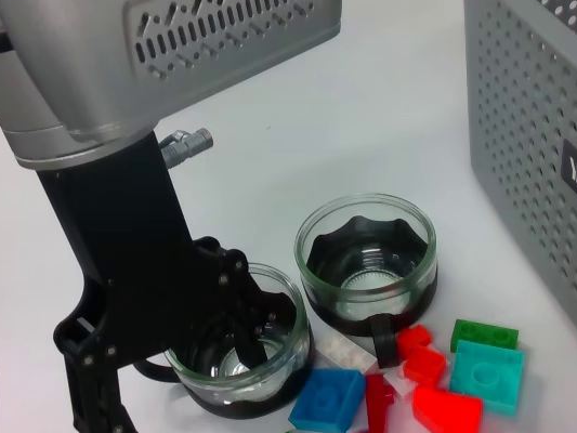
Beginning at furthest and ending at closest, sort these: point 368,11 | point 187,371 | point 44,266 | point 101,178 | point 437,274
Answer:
point 368,11, point 44,266, point 437,274, point 187,371, point 101,178

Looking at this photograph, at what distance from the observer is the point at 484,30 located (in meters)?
0.332

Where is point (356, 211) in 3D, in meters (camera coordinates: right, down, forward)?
(0.040, -0.003, 0.385)

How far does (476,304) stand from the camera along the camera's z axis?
1.213 feet

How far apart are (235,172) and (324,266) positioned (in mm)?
143

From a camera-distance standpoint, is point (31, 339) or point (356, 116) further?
point (356, 116)

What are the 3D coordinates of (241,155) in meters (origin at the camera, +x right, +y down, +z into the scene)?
(-0.036, -0.048, 0.512)

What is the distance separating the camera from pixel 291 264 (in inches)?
16.53

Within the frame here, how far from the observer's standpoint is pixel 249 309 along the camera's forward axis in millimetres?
315

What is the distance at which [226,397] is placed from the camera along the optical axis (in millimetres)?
320

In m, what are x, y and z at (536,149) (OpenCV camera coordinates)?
(0.116, -0.031, 0.312)

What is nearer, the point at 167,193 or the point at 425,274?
the point at 167,193

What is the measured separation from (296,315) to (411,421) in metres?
0.078

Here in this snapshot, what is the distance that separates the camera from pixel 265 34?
0.210 m

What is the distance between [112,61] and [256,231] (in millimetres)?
268

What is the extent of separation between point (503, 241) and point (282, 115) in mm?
218

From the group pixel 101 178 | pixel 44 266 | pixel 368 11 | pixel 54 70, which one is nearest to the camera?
pixel 54 70

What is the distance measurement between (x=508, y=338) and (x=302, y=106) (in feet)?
0.889

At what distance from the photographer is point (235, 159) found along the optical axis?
0.509 meters

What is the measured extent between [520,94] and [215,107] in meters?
0.309

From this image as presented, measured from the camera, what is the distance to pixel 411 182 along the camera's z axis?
45.0 cm

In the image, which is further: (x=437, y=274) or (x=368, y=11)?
(x=368, y=11)

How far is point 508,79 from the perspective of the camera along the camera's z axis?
0.320 metres
